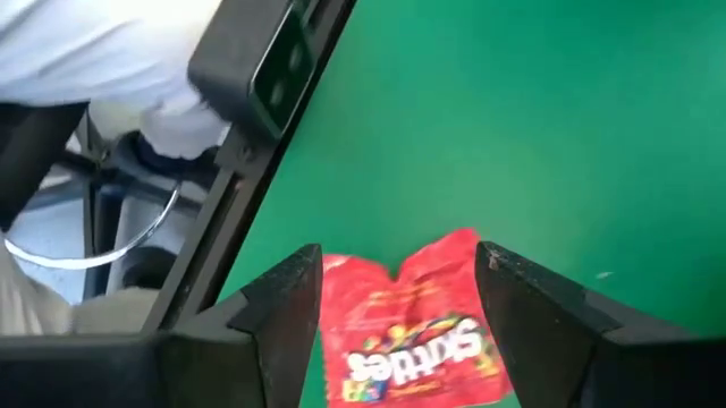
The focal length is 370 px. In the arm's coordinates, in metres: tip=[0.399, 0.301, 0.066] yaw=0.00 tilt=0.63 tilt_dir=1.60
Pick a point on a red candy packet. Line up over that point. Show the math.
Red candy packet: pixel (414, 334)
Spot straight below the gripper: (389, 276)
Offset right in the image: about 0.010 m
Offset up in the image: about -0.023 m
Image right, in the arm's axes = (cos(yaw), sin(yaw)) = (cos(0.00), sin(0.00)) = (1.000, 0.000)
Image up, in the arm's axes = (-sin(yaw), cos(yaw)) = (0.000, 1.000)
Move = offset right * image right + offset up * image up = 0.010 * (1.000, 0.000) + (-0.023) * (0.000, 1.000) = (0.010, -0.023) m
New position = tip + move = (0.399, 0.301) + (0.010, -0.023) = (0.409, 0.278) m
Length of the move = sqrt(0.010^2 + (-0.023)^2) = 0.025 m
Lined up before moving (within 0.02 m)? 0.025 >= 0.02, so no
